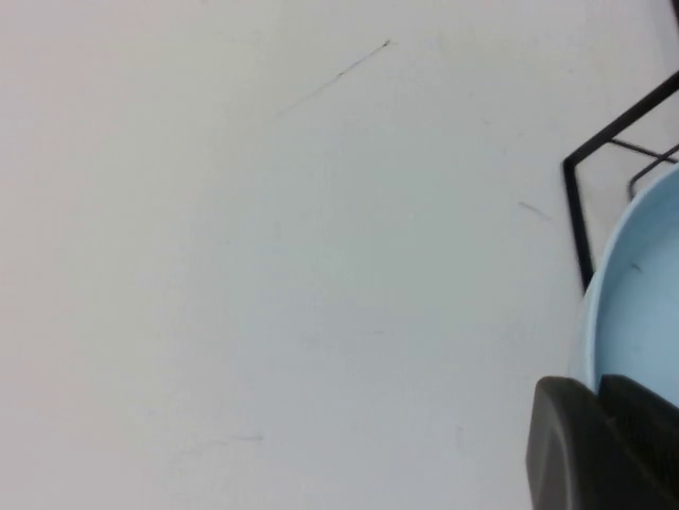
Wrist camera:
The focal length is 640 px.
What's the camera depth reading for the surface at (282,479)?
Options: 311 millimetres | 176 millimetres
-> 311 millimetres
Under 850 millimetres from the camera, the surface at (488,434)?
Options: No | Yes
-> Yes
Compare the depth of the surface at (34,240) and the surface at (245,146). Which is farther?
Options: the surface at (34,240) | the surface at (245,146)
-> the surface at (245,146)
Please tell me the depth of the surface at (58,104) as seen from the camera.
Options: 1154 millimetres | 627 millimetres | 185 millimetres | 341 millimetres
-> 341 millimetres
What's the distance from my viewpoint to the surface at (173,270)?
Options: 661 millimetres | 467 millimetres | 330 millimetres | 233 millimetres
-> 330 millimetres
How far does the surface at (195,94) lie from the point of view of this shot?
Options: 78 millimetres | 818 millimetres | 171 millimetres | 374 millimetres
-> 374 millimetres
